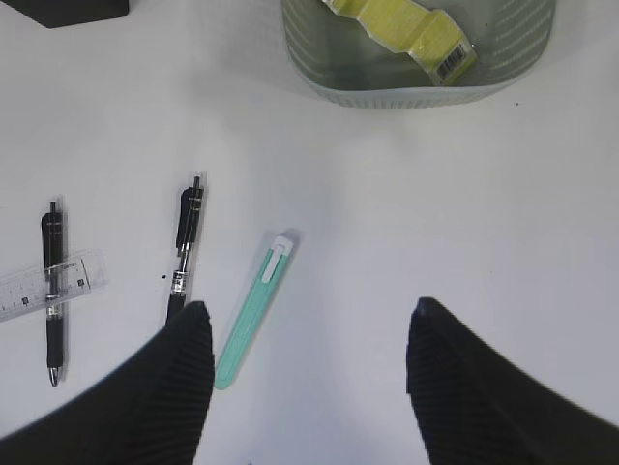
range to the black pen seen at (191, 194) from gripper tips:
0.264 meters
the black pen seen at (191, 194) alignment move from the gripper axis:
left: 0.084 meters and down: 0.064 meters
